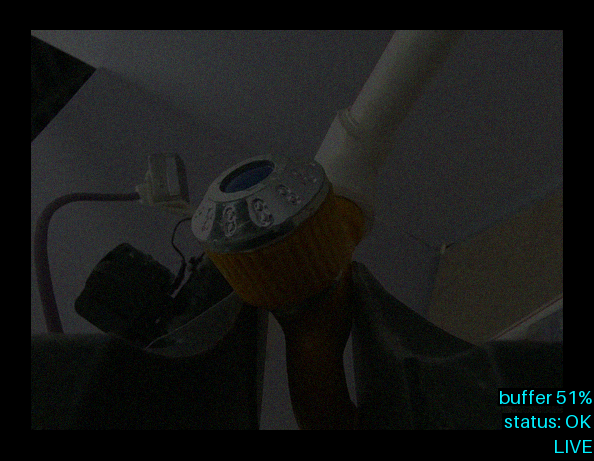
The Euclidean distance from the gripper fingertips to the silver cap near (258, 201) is 6.5cm.
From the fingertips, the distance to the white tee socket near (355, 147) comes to 6.3cm.
